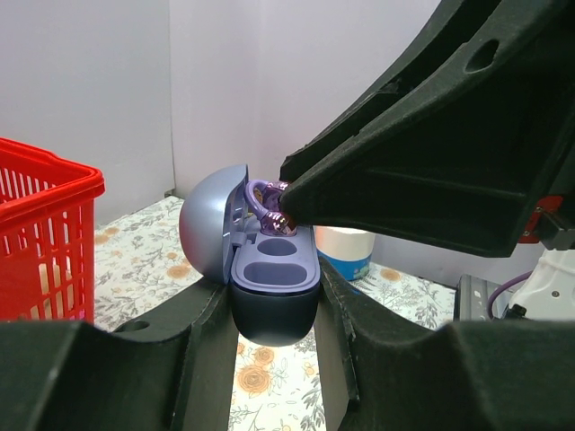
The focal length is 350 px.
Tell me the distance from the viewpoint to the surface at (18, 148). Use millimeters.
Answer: 454
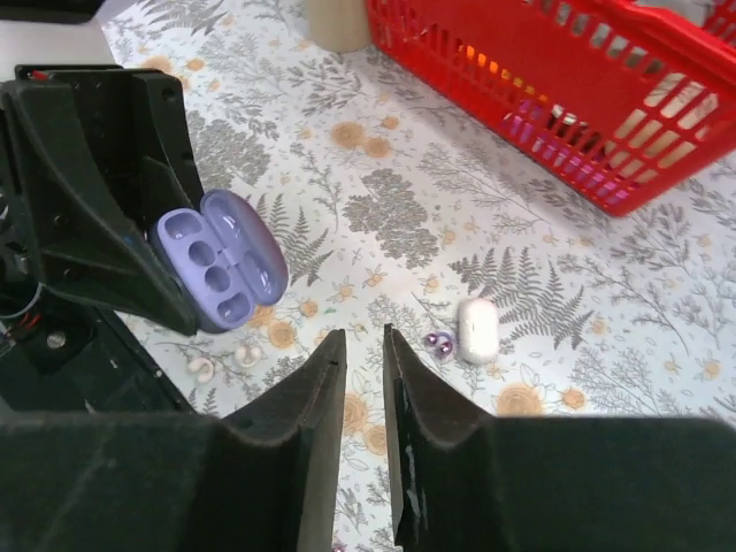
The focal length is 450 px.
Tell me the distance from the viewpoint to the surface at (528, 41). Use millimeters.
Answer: 391
